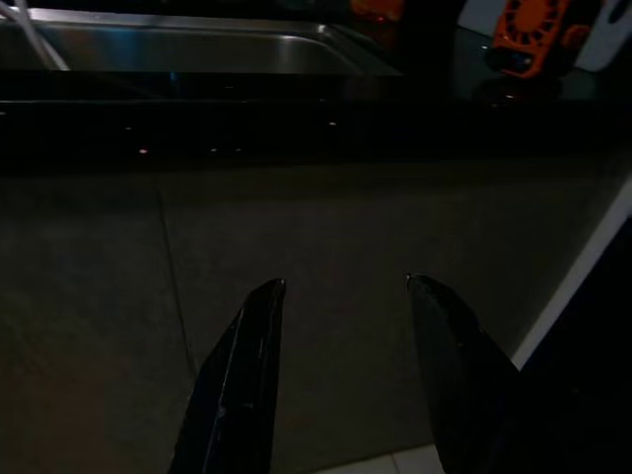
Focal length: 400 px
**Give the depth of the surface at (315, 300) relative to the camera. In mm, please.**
Roughly 470 mm.

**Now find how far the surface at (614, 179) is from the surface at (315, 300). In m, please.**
Roughly 0.396 m.

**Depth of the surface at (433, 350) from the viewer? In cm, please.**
Roughly 9.1 cm.

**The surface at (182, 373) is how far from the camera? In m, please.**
Roughly 0.482 m.

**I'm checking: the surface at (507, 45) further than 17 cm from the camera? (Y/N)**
Y.

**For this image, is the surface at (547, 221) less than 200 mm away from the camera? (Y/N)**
N.

